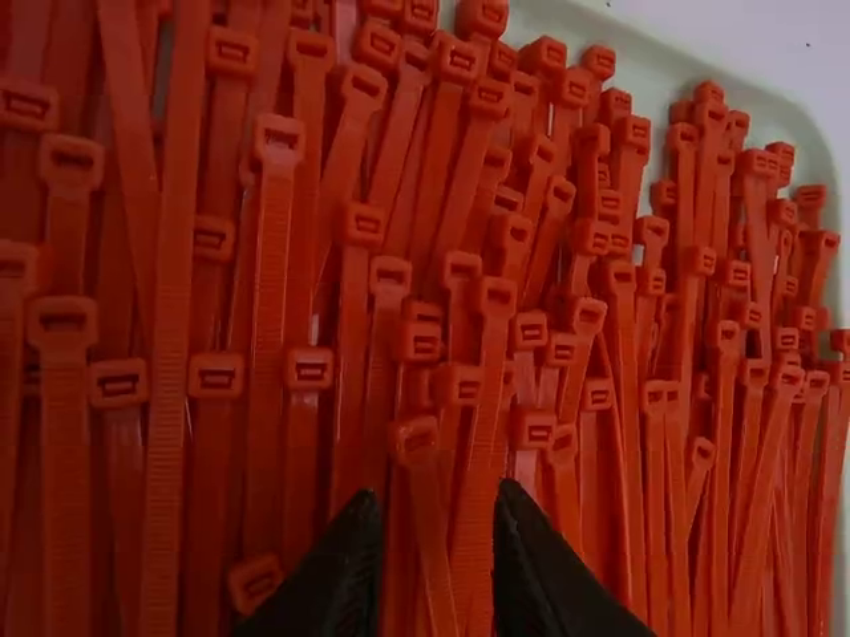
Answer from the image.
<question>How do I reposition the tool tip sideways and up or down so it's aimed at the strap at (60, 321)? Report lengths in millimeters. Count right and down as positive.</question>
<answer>(-62, -36)</answer>
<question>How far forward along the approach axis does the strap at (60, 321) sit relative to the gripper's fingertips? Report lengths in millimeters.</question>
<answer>5</answer>
